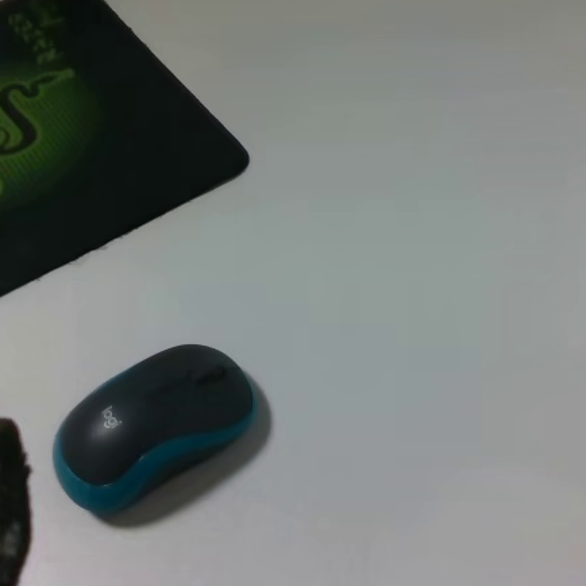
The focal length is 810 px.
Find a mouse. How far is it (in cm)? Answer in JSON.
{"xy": [181, 404], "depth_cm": 37.8}
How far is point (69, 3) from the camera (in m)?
0.638
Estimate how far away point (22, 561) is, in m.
0.118
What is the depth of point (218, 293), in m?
0.458
